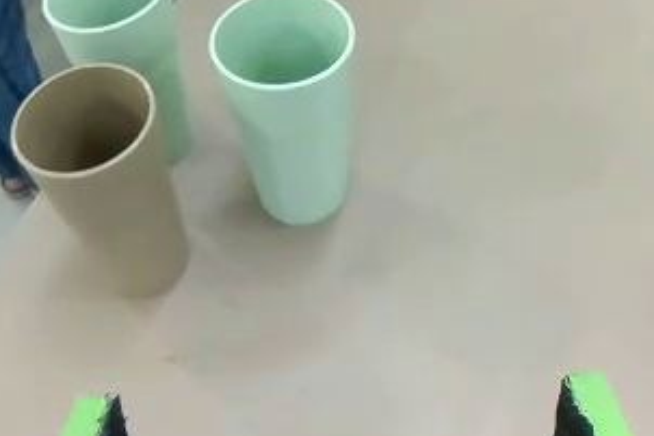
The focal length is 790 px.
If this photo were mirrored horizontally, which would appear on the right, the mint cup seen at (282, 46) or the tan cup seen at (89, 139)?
the tan cup
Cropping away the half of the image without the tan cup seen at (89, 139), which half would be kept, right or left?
left
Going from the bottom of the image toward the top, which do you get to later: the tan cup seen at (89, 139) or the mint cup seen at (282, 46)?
the mint cup
